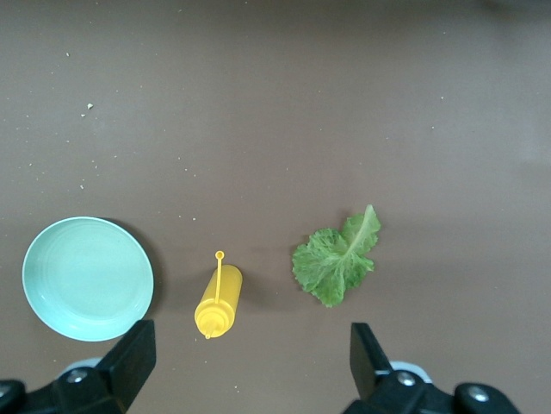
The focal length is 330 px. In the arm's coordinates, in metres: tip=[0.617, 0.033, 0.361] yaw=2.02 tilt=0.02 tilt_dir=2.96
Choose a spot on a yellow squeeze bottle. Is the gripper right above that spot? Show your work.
Yellow squeeze bottle: at (215, 312)
Going straight down, the gripper lands at: (266, 222)
Error right in the image ~ -0.059 m
Error up in the image ~ -0.083 m
Image right, in the arm's axes = (cos(yaw), sin(yaw)) = (cos(2.02), sin(2.02)) = (-0.434, 0.901)
Image up, in the arm's axes = (-sin(yaw), cos(yaw)) = (-0.901, -0.434)
Move = error right * image right + error up * image up = -0.059 * (-0.434, 0.901) + (-0.083) * (-0.901, -0.434) = (0.100, -0.017) m
Goal = tip + move = (0.617, 0.033) + (0.100, -0.017) = (0.717, 0.016) m
Distance to move = sqrt(0.100**2 + (-0.017)**2) = 0.101 m
Lined up (within 0.02 m)? 0.101 >= 0.02, so no
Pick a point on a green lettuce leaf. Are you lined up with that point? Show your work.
Green lettuce leaf: at (331, 265)
Going straight down, the gripper lands at: (266, 222)
Error right in the image ~ 0.101 m
Error up in the image ~ -0.067 m
Image right, in the arm's axes = (cos(yaw), sin(yaw)) = (cos(2.02), sin(2.02)) = (-0.434, 0.901)
Image up, in the arm's axes = (-sin(yaw), cos(yaw)) = (-0.901, -0.434)
Move = error right * image right + error up * image up = 0.101 * (-0.434, 0.901) + (-0.067) * (-0.901, -0.434) = (0.017, 0.120) m
Goal = tip + move = (0.617, 0.033) + (0.017, 0.120) = (0.634, 0.153) m
Distance to move = sqrt(0.017**2 + 0.120**2) = 0.121 m
Lined up (within 0.02 m)? 0.121 >= 0.02, so no
